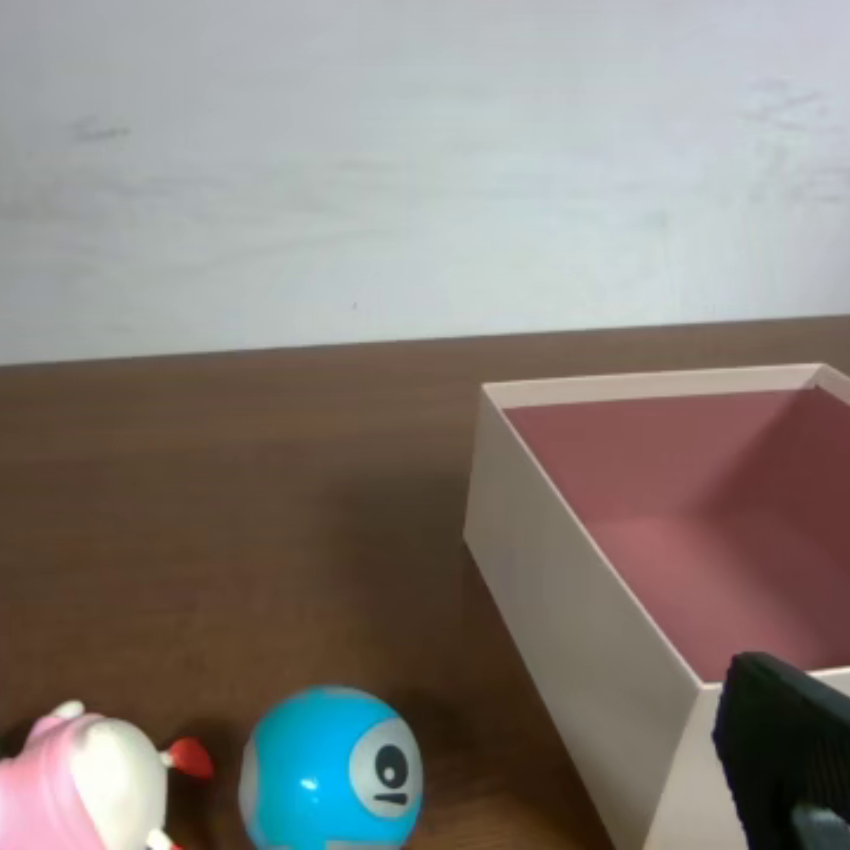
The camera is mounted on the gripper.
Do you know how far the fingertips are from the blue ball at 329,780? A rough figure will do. approx 6 inches
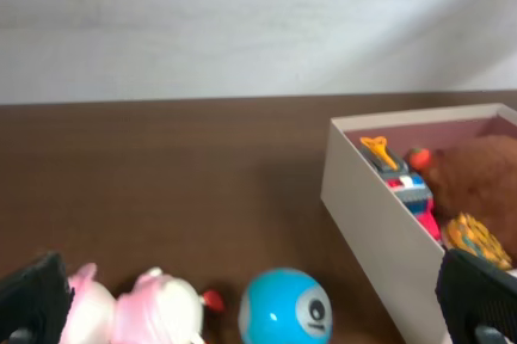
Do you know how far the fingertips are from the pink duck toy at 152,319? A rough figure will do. approx 7 inches
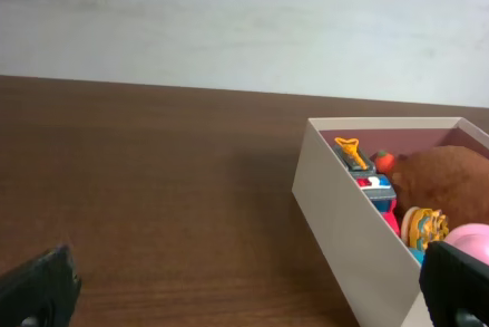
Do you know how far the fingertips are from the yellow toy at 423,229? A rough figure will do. approx 10 inches
